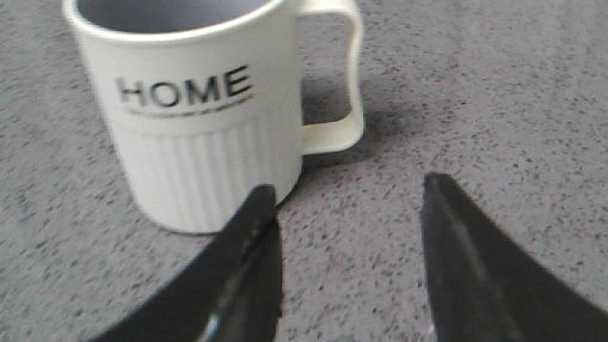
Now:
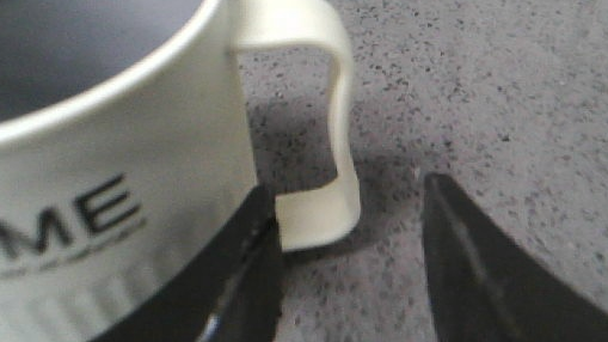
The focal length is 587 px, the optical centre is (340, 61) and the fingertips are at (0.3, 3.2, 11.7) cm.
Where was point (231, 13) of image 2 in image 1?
out of view
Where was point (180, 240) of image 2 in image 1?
[266, 115]
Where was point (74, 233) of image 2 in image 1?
[221, 93]
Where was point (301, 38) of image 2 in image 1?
[336, 10]
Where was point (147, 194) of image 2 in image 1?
[255, 80]
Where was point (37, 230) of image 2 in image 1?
[205, 87]
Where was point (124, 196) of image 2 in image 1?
[245, 78]
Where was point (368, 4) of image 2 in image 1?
[373, 20]
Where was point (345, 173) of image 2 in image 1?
[356, 107]
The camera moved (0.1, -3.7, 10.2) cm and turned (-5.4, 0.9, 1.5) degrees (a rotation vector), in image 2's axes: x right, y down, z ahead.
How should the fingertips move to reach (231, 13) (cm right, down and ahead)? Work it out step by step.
In image 1: out of view, so can't triangulate
Estimated depth ≈ 12.5 cm
Right of the camera = (x - centre x) × depth / focal length = (231 - 340) × 12.5 / 587 = -2.3 cm
Down from the camera = (y - centre y) × depth / focal length = (13 - 61) × 12.5 / 587 = -1.0 cm
From the fingertips = (right, down, depth) - fingertips = (-2.3, -1.0, 12.5) - (0.3, 3.2, 11.7) = (-2.6, -4.2, 0.8) cm
Between the fingers? no
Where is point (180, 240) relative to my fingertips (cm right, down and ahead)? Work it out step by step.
In image 1: (266, 115)
Lens distortion: small
Without the rotation = (266, 115) rotated by (5.4, -0.9, -1.5) degrees = (258, 62)
Shift in y = 62 - 240 = -178 px
Pixels from centre = 62 - 61 = 1 px
Depth = (focal length × move down - pixels from centre × move ahead) / shift = (587 × (-3.7) - 1 × 10.2) / (-178) = (-2171.9 - 10.2) / (-178) = -2182.1 / (-178) = 12.3 cm
Right of the camera = (x - centre x) × depth / focal length = (180 - 340) × 12.3 / 587 = -3.4 cm
Down from the camera = (y - centre y) × depth / focal length = (240 - 61) × 12.3 / 587 = 3.8 cm
From the fingertips = (right, down, depth) - fingertips = (-3.4, 3.8, 12.3) - (0.3, 3.2, 11.7) = (-3.7, 0.6, 0.6) cm
Between the fingers? maybe
